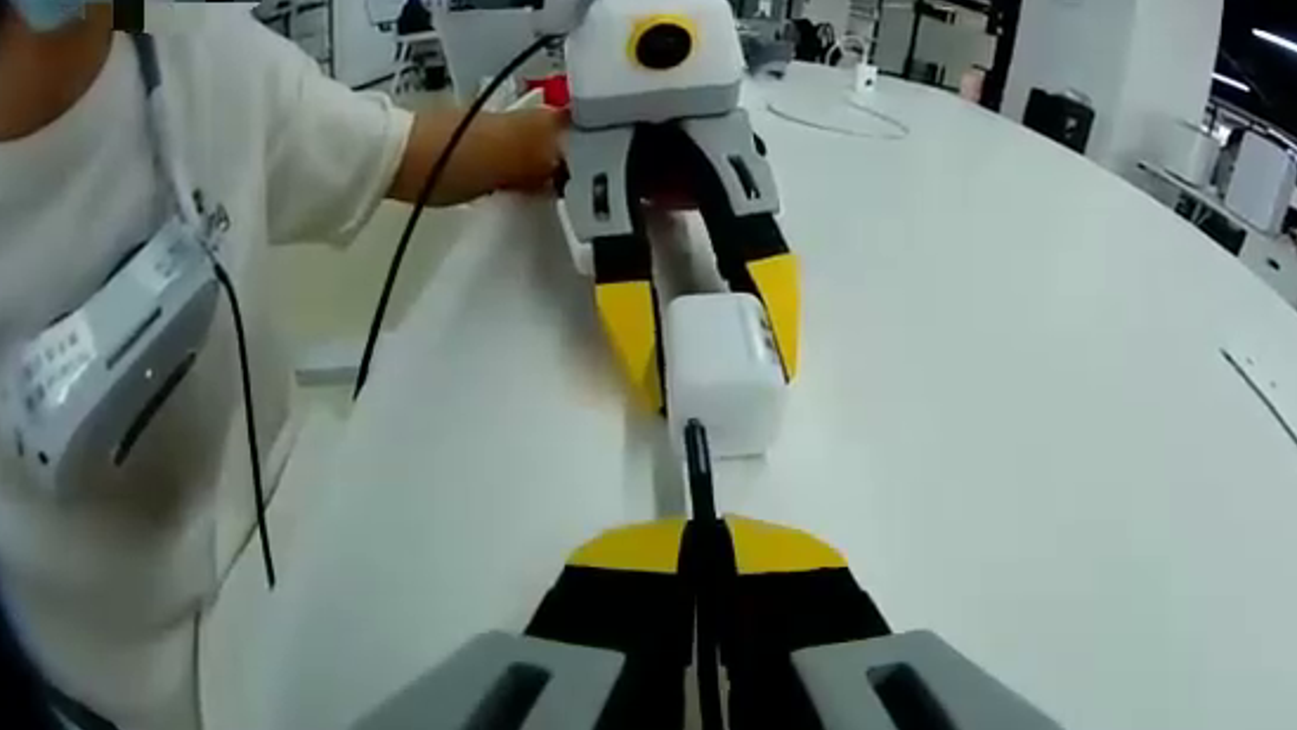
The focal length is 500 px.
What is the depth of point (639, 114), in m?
0.22
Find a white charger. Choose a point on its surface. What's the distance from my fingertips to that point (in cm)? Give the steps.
Where the fingertips would meet: at (746, 505), depth ≈ 12.8 cm
White charger: at (728, 381), depth ≈ 14.6 cm
Ahead = object depth − fingertip depth = 14.6 − 12.8 = 1.8 cm
Right of the fingertips ≈ -0.4 cm
Down from the fingertips ≈ -3.2 cm
Straight-line distance = √(ahead² + right² + down²) = √(1.8² + (-0.4)² + (-3.2)²) = 3.7 cm
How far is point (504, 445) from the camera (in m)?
0.16
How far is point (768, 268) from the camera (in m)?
0.20
